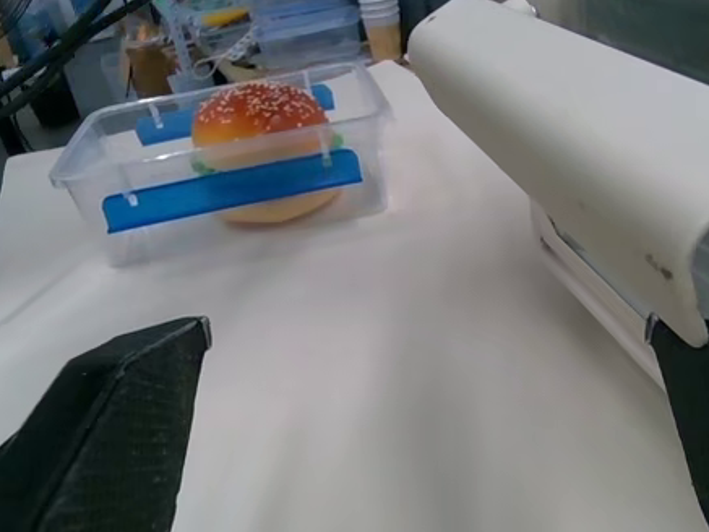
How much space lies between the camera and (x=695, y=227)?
74 millimetres

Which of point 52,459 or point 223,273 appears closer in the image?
point 52,459

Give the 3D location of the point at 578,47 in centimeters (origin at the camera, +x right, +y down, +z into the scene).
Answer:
(4.3, -4.2, 12.3)

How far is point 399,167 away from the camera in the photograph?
467 millimetres

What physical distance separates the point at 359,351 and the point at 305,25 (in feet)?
2.958

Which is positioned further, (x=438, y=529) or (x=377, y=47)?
(x=377, y=47)

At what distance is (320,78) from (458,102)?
354mm

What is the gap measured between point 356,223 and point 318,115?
72 millimetres

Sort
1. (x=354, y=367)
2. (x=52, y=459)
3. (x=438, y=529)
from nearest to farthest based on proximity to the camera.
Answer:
(x=52, y=459) → (x=438, y=529) → (x=354, y=367)

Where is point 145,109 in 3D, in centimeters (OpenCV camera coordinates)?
(-15.0, -11.3, 48.3)

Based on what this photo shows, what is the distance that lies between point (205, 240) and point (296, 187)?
0.257 ft

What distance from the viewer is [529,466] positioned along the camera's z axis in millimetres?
222

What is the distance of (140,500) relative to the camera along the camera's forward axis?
75mm

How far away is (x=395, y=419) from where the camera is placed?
0.834ft

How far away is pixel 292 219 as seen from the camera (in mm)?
426

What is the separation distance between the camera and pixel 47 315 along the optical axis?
37.3cm

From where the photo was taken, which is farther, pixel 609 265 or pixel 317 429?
pixel 317 429

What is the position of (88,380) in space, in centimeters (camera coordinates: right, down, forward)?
(-3.0, 1.3, 7.4)

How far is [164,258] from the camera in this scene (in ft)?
1.340

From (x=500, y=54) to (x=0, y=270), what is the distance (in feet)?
1.282

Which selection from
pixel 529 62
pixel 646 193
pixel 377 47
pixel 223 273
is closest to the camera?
pixel 646 193

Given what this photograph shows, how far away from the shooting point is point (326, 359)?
0.295 m
